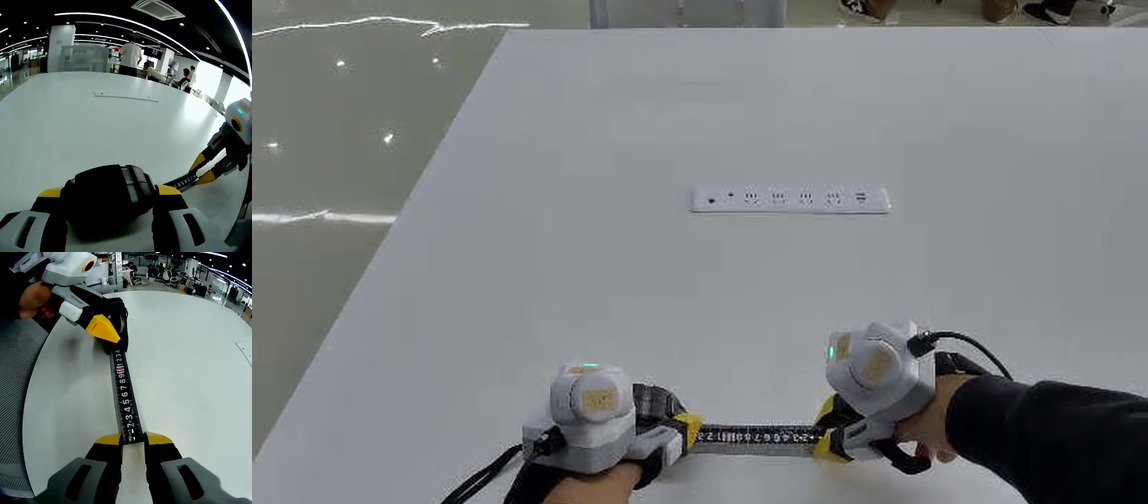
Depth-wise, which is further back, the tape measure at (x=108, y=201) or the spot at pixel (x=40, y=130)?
It would be the spot at pixel (x=40, y=130).

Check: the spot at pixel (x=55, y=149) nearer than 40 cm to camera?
Yes.

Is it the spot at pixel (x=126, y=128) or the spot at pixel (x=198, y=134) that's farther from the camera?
The spot at pixel (x=198, y=134) lies farther out.

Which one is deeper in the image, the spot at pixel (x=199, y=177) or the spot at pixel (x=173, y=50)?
It would be the spot at pixel (x=173, y=50).

